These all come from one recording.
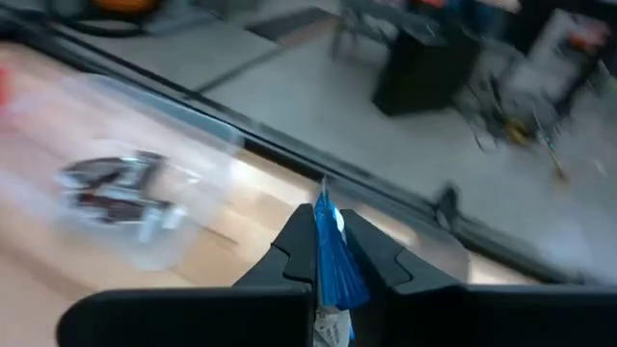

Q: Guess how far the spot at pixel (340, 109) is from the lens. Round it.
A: 2.2 m
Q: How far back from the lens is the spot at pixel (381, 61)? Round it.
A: 3.0 m
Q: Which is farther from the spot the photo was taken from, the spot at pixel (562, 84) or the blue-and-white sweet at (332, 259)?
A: the spot at pixel (562, 84)
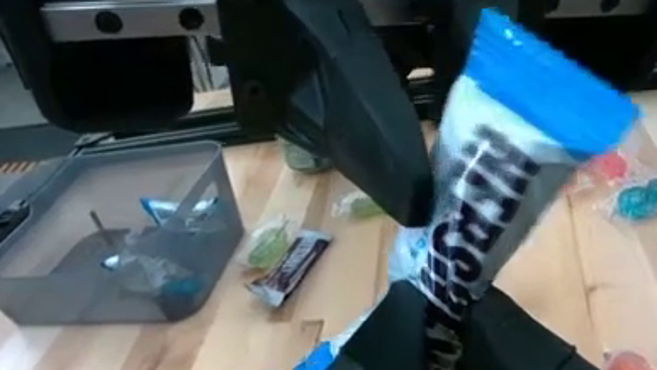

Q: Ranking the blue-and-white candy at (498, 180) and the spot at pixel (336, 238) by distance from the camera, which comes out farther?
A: the spot at pixel (336, 238)
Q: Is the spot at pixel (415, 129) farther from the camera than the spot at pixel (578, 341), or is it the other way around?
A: the spot at pixel (578, 341)
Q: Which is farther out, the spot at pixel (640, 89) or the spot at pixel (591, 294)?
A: the spot at pixel (640, 89)
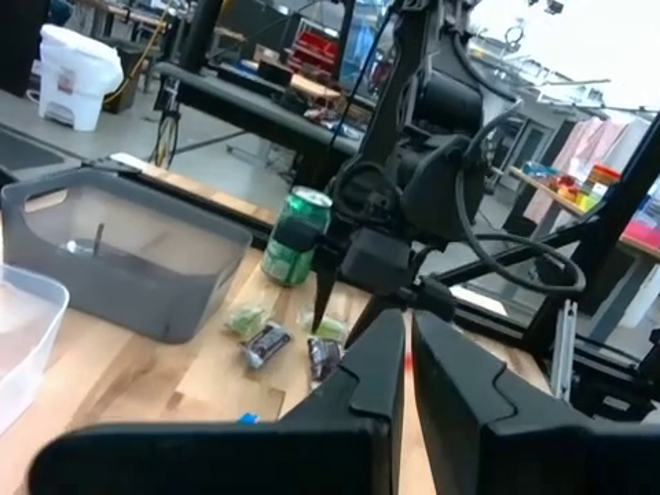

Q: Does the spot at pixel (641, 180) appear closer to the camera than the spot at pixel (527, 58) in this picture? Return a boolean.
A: true
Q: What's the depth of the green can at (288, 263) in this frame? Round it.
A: 0.6 m
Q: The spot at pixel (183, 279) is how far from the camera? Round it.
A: 0.4 m
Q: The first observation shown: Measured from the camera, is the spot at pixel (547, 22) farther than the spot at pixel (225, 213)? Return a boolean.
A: true
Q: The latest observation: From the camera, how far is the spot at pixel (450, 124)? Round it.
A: 0.4 m
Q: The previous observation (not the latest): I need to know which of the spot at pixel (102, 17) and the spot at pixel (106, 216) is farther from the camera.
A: the spot at pixel (106, 216)
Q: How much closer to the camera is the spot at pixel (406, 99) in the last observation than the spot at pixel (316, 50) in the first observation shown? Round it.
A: 2.5 m
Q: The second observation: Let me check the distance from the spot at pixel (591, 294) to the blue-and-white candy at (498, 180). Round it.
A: 0.3 m
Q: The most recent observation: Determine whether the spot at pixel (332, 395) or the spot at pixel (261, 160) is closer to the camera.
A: the spot at pixel (332, 395)
